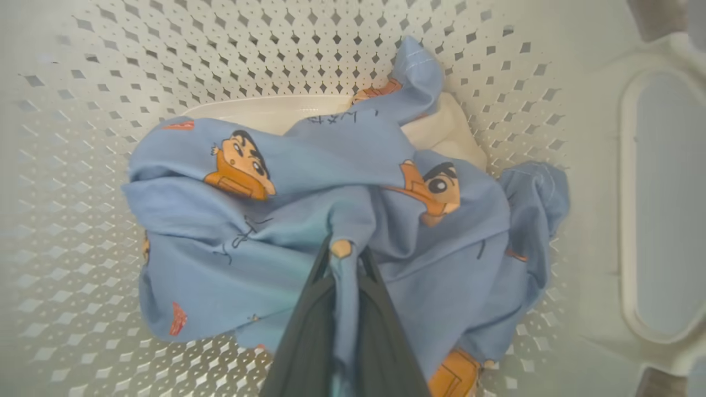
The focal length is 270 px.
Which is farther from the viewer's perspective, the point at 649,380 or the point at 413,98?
the point at 413,98

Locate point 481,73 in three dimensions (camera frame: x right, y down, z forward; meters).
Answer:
(0.066, -0.061, 0.138)

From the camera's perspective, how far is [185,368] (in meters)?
0.165

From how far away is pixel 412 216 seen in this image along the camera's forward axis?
10.6cm

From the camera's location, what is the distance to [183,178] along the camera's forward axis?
118 millimetres

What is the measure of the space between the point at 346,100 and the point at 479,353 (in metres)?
0.168

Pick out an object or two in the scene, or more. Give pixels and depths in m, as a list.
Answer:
- basket [110, 83]: 0.150 m
- clothes [249, 231]: 0.112 m

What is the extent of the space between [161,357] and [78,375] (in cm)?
4.2

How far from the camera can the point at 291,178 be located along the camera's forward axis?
115 millimetres

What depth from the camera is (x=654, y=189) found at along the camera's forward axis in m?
0.084

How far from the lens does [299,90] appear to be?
0.185 metres

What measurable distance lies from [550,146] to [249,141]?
0.439 feet

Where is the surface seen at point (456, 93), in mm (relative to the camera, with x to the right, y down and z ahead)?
(61, -59, 160)

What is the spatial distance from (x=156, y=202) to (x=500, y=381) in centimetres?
18.6

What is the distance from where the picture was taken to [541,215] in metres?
0.119

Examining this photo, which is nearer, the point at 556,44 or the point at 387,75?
the point at 556,44

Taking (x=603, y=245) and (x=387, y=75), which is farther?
(x=387, y=75)

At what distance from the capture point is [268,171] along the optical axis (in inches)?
4.61
